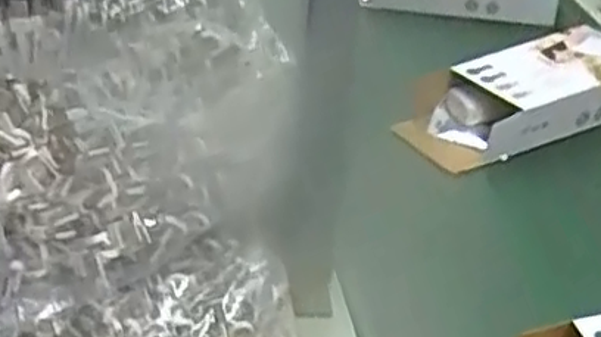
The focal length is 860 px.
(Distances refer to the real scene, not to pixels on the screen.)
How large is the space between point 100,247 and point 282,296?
0.104m

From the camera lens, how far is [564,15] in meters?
1.022

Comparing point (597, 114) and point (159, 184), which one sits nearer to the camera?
point (159, 184)

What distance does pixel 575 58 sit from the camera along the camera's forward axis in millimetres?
830

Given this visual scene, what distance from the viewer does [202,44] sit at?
549mm

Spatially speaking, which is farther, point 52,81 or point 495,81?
point 495,81

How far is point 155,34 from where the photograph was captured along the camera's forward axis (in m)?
0.564

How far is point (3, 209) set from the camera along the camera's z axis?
0.466 metres

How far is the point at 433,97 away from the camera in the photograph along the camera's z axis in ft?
2.657

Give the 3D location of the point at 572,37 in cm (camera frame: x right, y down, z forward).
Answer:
(27.1, -13.1, 85.8)

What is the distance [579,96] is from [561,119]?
26mm

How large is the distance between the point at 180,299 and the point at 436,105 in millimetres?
402

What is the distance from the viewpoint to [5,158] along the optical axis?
475mm

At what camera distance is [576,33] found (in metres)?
0.863

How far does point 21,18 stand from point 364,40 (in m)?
0.542

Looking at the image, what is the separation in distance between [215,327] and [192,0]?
240 mm

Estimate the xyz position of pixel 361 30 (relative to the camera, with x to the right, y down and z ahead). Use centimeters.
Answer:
(7.3, -16.5, 102.0)

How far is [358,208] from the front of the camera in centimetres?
76.5

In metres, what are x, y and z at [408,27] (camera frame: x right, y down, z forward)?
(0.130, -0.169, 1.028)

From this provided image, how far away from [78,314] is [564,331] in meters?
0.297

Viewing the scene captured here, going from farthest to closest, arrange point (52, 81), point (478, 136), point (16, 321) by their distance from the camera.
point (478, 136) → point (52, 81) → point (16, 321)

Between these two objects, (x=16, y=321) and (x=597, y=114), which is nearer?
(x=16, y=321)

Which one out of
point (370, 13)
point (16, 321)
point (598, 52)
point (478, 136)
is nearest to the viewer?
point (16, 321)
